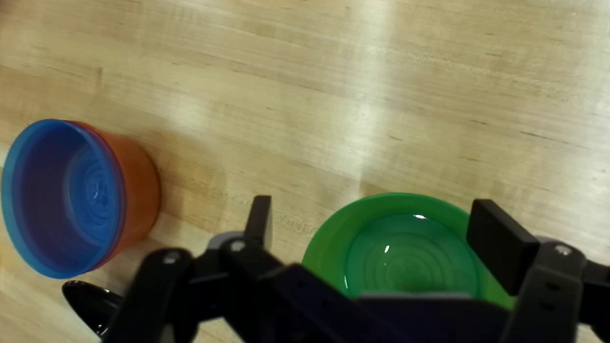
In camera coordinates, the orange bowl at column 138, row 197 has a depth of 0.27 m.
In camera coordinates, point column 272, row 43 has a depth of 0.27 m.
Measured in 3D, the distance from the orange bowl at column 138, row 197 to point column 421, row 14 is 0.24 m.
From the lens, point column 421, row 14 is about 0.23 m away.
The offset in depth of the blue bowl at column 65, row 197 relative to point column 395, row 182 is 0.08 m.
